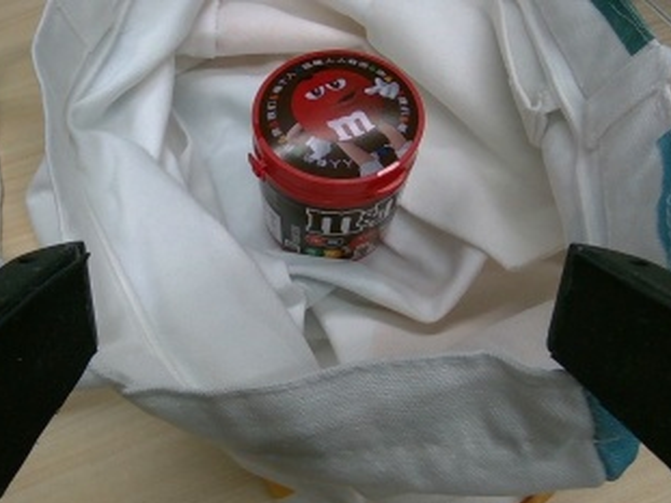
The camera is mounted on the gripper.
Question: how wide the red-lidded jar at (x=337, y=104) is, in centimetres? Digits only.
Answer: 5.7

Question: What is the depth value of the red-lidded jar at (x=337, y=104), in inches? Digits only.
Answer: 6.8

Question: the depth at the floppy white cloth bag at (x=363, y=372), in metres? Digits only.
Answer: 0.113

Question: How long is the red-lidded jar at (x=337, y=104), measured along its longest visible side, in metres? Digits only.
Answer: 0.082

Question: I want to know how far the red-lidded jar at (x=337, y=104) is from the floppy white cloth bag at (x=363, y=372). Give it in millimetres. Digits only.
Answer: 103

